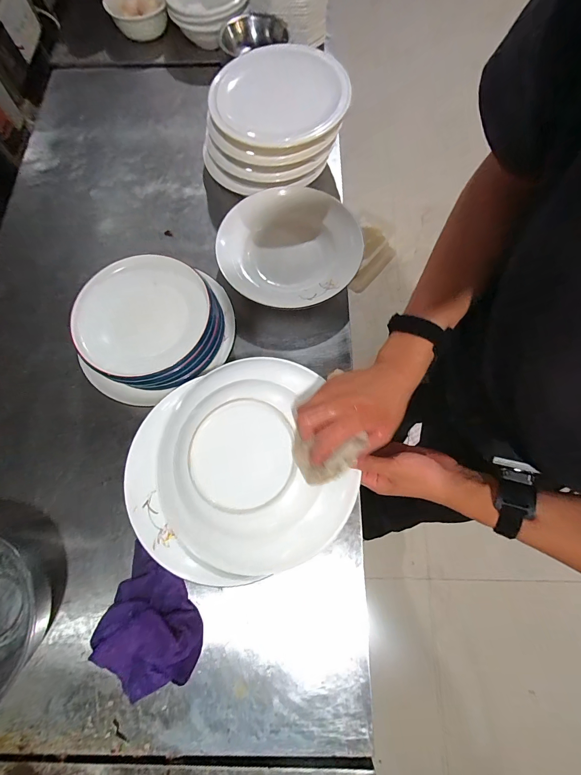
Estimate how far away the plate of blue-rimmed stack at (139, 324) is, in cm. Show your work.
Edges: (70, 316), (208, 316)
Real size ≈ 23.7 cm
Size in pixels = 208 - 70 = 138 px
Focal length ≈ 330 px
Distance from the camera = focal length · real size / size in pixels = 330 · 23.7 / 138 = 56.7 cm
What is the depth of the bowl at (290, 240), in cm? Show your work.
Edges: (215, 248), (363, 248)
Real size ≈ 31.9 cm
Size in pixels = 363 - 215 = 148 px
Distance from the camera = focal length · real size / size in pixels = 330 · 31.9 / 148 = 71.1 cm
